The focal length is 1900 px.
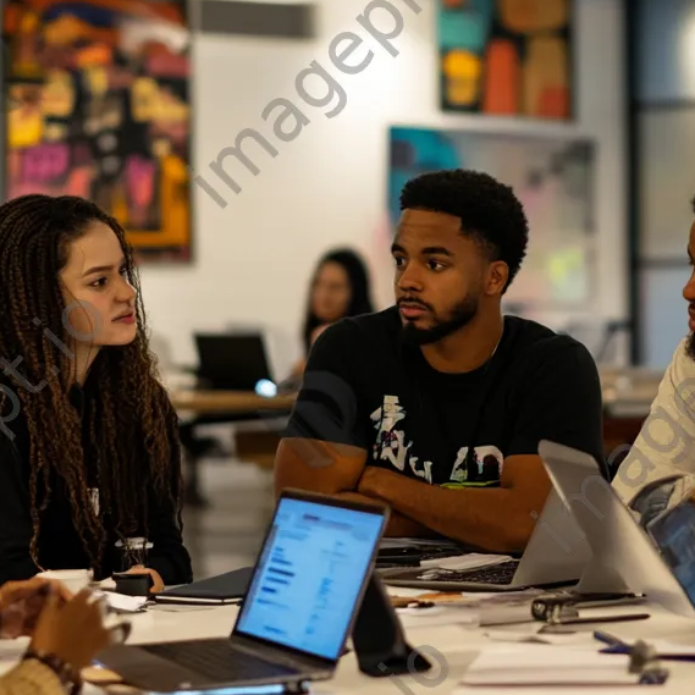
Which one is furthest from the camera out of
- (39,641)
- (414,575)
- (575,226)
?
(575,226)

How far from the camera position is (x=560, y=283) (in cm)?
1335

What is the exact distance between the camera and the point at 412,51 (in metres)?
12.6

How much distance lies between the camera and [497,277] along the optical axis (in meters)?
3.70

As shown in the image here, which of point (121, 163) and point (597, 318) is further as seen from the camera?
point (597, 318)

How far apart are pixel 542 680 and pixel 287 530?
437 mm

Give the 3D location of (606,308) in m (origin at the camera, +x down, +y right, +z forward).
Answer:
(-0.28, 1.86, 13.60)

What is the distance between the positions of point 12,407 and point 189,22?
338 inches

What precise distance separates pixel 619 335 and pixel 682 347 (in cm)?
1002

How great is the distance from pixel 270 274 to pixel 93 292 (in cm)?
851

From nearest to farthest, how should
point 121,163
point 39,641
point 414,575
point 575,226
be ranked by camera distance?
point 39,641, point 414,575, point 121,163, point 575,226

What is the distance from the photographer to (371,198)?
1238 cm

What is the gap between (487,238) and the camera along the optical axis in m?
3.72

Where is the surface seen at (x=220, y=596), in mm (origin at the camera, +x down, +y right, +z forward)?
(396, -201, 3037)

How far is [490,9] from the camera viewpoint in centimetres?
1295

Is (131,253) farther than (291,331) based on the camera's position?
No

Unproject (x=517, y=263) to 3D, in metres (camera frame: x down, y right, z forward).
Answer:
(-0.17, 0.34, 3.79)

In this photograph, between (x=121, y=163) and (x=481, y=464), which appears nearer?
(x=481, y=464)

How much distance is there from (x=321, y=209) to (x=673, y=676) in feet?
32.2

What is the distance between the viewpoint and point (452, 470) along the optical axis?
3514 mm

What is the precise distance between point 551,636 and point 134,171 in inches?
356

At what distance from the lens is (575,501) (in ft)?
9.20

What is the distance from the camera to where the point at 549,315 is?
13.2m
